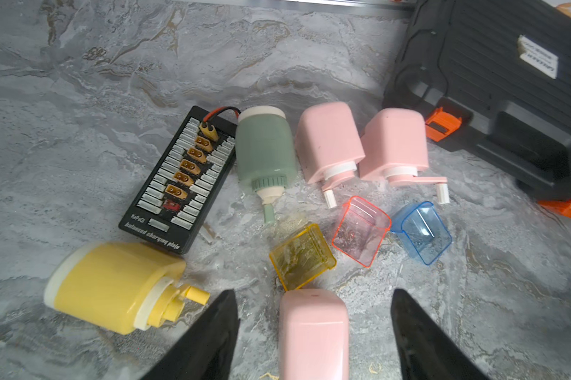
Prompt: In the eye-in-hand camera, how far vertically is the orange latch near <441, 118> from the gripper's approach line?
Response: up: 0.9 centimeters

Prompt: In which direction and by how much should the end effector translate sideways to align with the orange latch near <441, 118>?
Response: right: 15.5 centimeters

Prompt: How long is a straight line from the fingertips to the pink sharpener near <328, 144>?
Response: about 15.6 centimeters

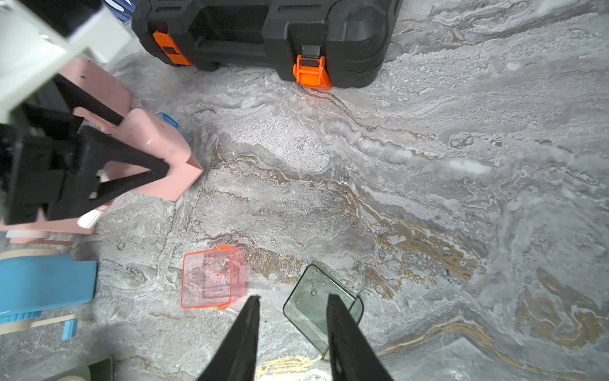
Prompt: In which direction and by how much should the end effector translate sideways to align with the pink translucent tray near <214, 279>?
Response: left: 9.5 centimeters

